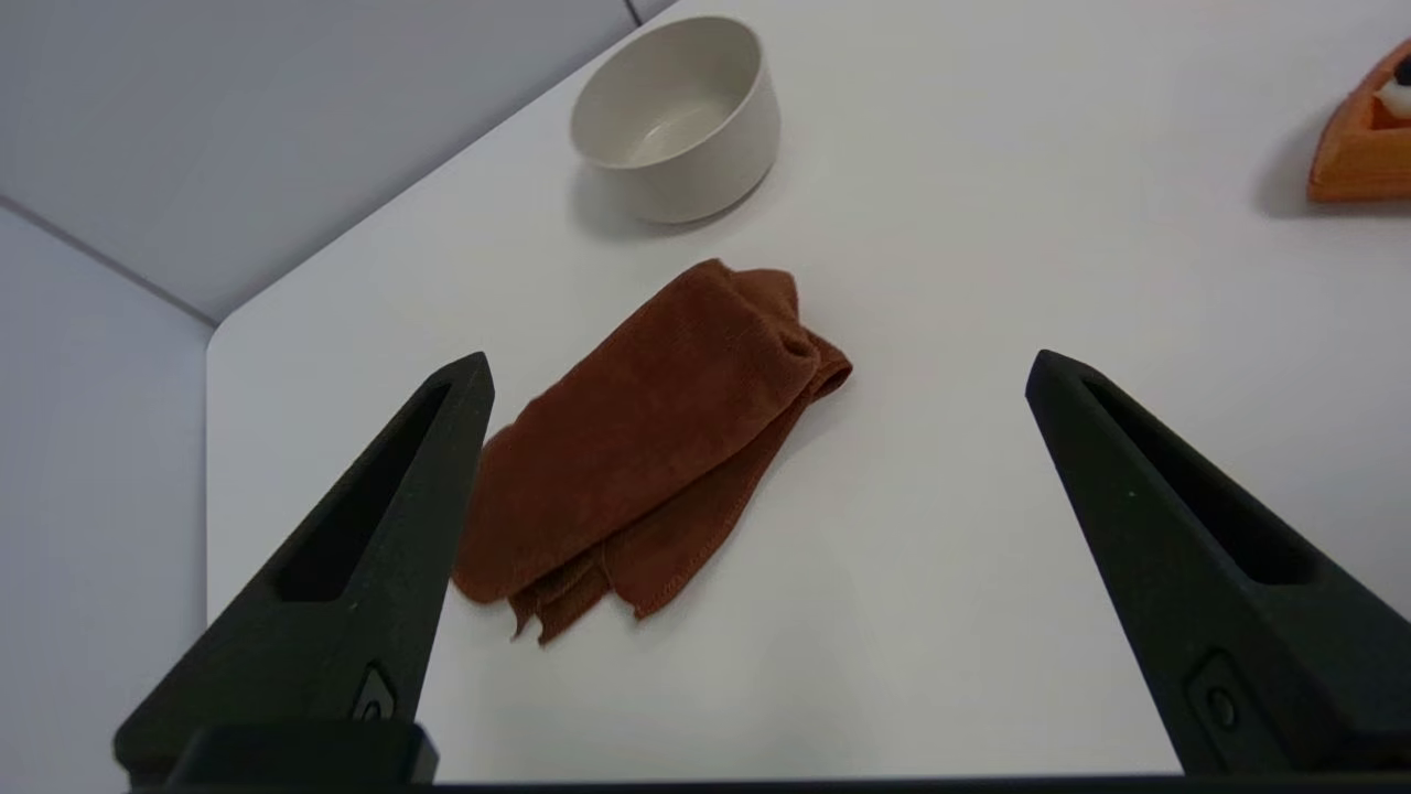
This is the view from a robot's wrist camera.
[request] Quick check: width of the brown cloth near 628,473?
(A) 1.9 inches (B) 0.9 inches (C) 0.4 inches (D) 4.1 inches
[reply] (D)
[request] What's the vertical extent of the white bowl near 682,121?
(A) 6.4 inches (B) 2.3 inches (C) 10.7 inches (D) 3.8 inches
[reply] (B)
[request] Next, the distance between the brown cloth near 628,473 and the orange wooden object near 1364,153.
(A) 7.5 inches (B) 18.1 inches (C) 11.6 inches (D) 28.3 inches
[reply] (C)
